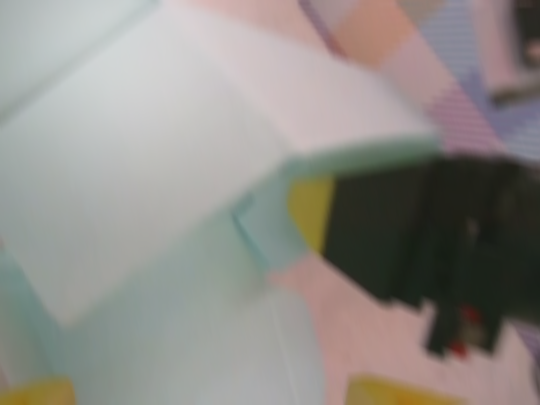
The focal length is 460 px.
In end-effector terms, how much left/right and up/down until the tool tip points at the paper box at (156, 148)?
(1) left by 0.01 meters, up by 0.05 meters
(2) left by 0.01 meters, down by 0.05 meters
1
